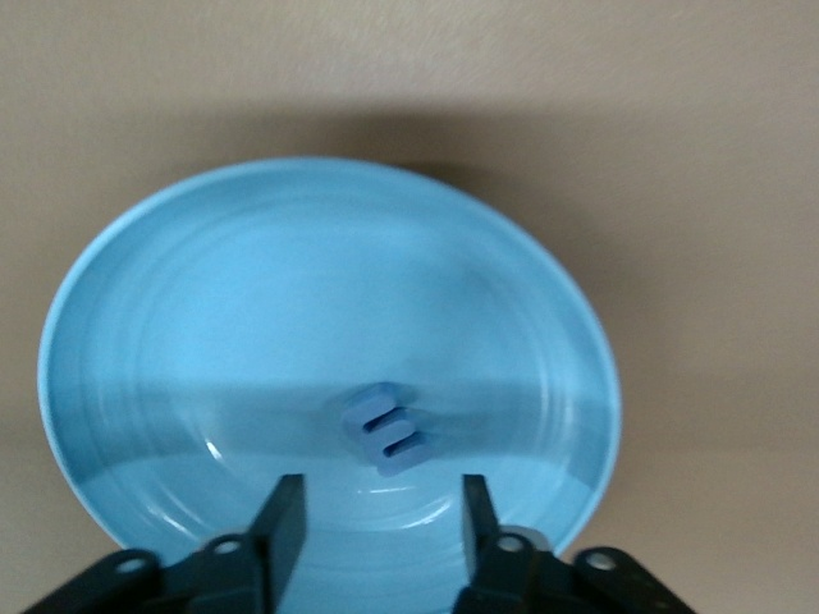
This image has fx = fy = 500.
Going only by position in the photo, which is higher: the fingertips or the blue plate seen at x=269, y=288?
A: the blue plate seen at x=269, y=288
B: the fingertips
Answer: A
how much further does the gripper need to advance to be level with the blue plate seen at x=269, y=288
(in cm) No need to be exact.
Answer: 1cm
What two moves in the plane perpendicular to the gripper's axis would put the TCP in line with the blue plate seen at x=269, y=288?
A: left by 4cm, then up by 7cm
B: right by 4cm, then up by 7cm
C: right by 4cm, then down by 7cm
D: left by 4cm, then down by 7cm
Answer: A
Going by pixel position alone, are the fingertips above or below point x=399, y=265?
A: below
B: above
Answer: A
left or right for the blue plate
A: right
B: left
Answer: B
